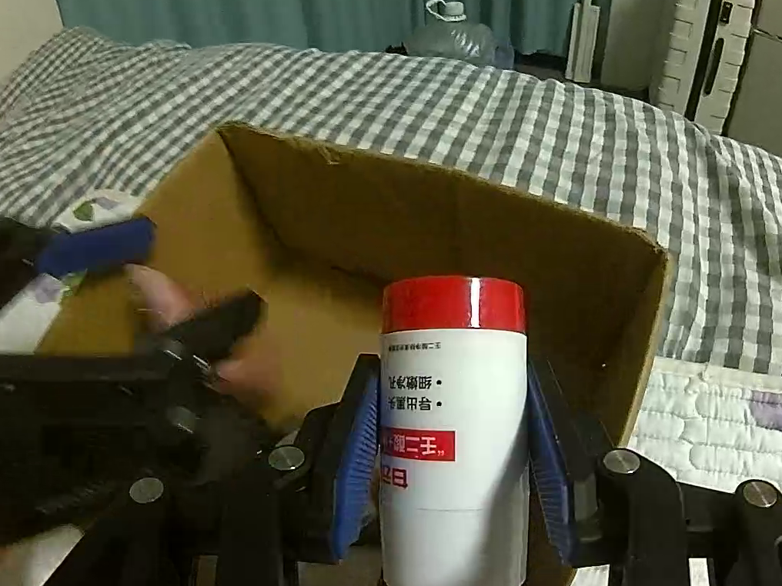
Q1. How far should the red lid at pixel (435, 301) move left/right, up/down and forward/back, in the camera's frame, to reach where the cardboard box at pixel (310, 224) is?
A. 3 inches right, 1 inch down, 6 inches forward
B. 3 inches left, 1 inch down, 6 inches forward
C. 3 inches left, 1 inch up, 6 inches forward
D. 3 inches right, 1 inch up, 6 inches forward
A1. C

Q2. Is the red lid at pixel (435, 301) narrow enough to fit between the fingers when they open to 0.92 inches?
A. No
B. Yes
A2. B

